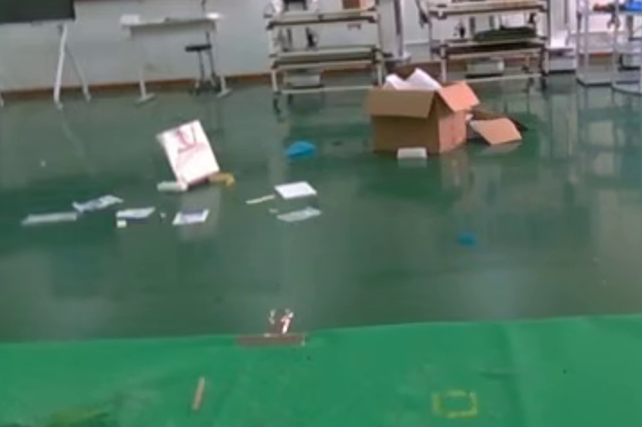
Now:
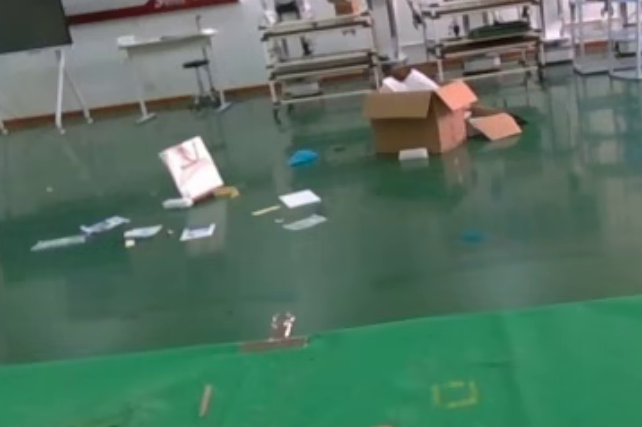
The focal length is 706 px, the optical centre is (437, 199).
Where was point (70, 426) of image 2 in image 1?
[59, 411]
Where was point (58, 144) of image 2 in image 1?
[54, 119]
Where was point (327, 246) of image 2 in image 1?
[320, 240]
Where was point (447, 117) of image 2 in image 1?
[448, 118]
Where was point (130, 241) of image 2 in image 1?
[121, 221]
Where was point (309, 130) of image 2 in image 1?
[308, 121]
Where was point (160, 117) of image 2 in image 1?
[159, 98]
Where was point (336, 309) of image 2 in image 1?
[325, 304]
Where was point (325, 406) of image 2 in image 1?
[322, 407]
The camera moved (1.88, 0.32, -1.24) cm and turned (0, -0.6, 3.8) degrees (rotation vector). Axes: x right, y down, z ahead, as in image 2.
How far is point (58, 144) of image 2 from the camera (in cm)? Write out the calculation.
In image 1: (54, 119)
Lens distortion: small
Corrected for the turn = (54, 119) rotated by (0, 0.6, -3.8) degrees = (59, 145)
Shift in x = 59 - 58 = 1 px, too small to triangulate
Estimated depth ~ 598.6 cm
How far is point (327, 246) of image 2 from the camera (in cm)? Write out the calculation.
In image 1: (320, 240)
Lens distortion: small
Corrected for the turn = (320, 240) rotated by (0, 0.6, -3.8) degrees = (331, 247)
Shift in x = 331 - 327 = 4 px, too small to triangulate
Estimated depth ~ 337.3 cm
